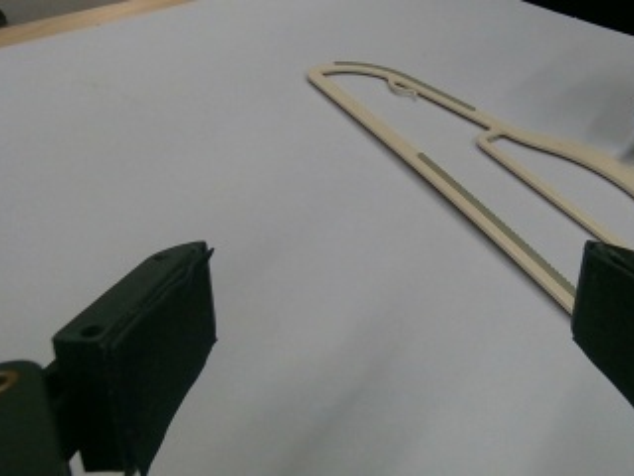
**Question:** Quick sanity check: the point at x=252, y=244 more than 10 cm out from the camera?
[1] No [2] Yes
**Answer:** 2

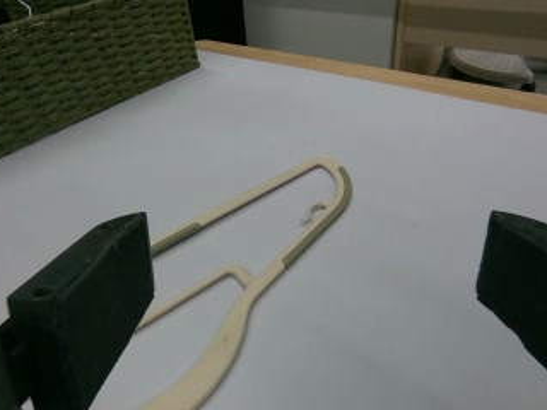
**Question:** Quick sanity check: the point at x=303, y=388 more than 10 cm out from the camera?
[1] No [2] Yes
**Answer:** 2

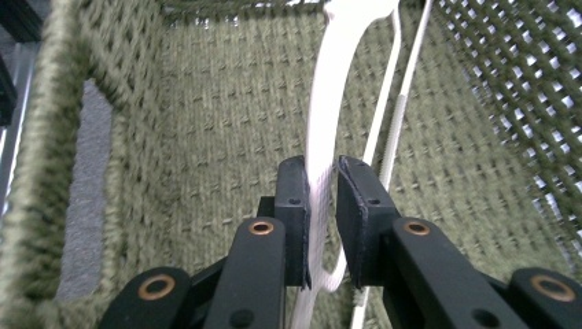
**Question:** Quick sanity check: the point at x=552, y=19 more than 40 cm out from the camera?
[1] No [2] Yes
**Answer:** 1

